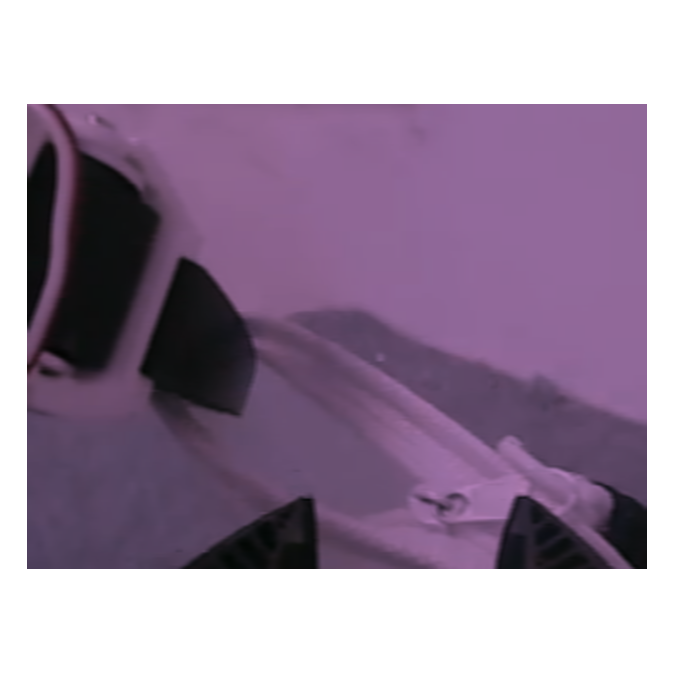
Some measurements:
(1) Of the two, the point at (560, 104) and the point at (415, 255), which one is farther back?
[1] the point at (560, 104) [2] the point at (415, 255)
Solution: [2] the point at (415, 255)
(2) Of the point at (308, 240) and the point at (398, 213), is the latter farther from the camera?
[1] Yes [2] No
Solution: [2] No
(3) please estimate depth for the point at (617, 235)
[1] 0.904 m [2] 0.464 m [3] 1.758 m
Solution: [2] 0.464 m
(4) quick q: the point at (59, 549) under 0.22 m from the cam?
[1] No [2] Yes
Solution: [1] No
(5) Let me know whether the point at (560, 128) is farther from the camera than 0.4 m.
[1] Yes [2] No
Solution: [1] Yes
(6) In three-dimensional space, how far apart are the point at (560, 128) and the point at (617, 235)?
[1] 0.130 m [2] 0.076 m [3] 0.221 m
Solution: [2] 0.076 m
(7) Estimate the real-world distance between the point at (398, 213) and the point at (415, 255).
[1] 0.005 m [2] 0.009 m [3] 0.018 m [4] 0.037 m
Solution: [4] 0.037 m
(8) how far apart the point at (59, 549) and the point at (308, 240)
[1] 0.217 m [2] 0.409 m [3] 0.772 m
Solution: [2] 0.409 m
